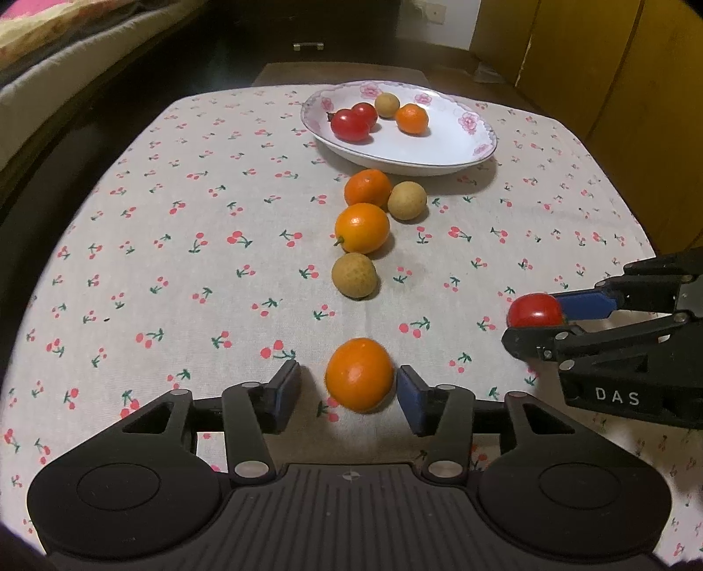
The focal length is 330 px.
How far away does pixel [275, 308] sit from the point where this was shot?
It's about 193 mm away.

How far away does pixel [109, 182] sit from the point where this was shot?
It's about 247 mm away.

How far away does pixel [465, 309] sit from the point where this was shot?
It's about 203 mm away.

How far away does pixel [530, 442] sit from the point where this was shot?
It's about 65 mm away.

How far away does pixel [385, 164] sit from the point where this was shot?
It's about 230 mm away.

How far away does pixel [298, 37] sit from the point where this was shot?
It's about 779 mm away.

